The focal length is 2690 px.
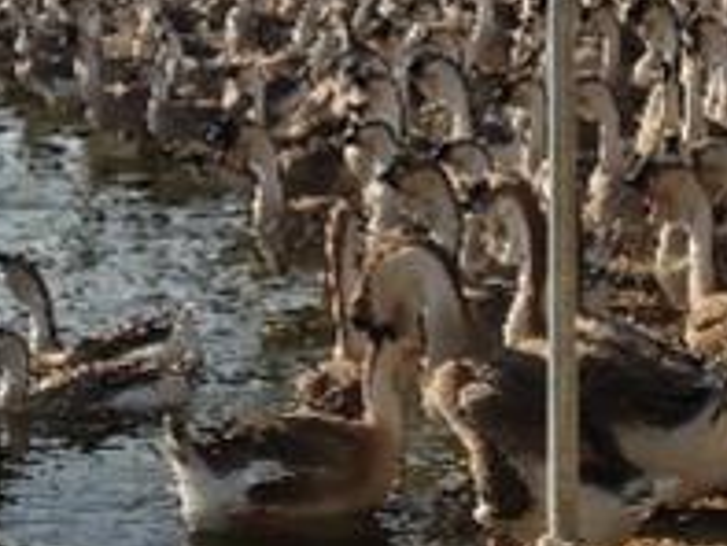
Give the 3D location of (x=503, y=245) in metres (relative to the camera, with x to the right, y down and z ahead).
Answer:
(0.91, -0.18, 17.48)

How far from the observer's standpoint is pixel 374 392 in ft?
43.7

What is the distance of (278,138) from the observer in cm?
2367

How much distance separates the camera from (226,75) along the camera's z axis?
30.0 m

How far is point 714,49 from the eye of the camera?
77.3 ft

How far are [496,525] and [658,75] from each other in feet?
44.7

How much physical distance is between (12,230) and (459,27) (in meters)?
7.52

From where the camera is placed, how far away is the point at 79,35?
33.3 m

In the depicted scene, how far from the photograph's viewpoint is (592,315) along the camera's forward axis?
42.1ft

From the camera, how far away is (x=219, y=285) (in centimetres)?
2113

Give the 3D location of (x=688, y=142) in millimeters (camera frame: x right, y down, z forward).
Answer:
(2323, -939, 19278)

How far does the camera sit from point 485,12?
2983 centimetres

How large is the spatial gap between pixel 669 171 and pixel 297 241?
244 inches

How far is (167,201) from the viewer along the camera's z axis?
85.8 ft

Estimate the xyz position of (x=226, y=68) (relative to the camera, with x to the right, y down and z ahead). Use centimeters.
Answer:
(-155, -232, 3046)

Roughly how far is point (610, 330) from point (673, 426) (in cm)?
84
